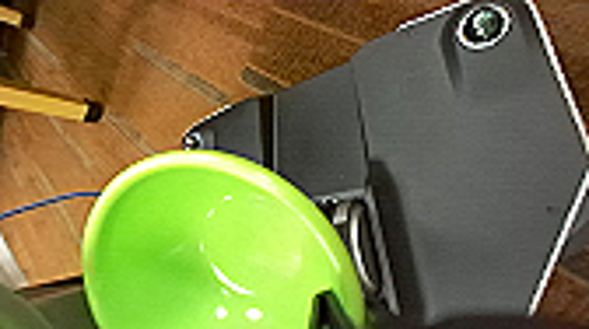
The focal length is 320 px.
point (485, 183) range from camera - 37.3 centimetres
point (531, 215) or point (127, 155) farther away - point (127, 155)
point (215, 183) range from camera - 15.5 centimetres
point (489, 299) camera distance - 36.7 centimetres
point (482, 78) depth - 38.2 centimetres
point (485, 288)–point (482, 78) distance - 25.0 centimetres
